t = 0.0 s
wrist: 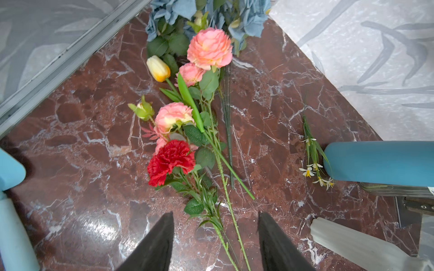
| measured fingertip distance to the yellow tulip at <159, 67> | 27 cm. |
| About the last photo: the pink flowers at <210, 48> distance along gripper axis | 20 cm. |
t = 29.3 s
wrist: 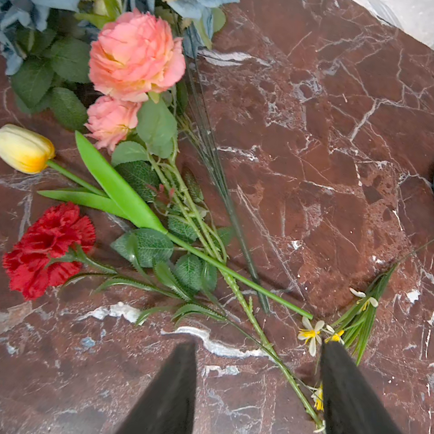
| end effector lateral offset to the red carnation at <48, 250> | 16 cm left. |
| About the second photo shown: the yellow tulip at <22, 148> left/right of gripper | Left. |
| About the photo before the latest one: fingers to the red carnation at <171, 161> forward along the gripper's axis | 10 cm. |
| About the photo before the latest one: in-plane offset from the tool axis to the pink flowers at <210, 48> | 1 cm left, then 9 cm up. |
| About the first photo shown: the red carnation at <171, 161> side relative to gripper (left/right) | Left. |
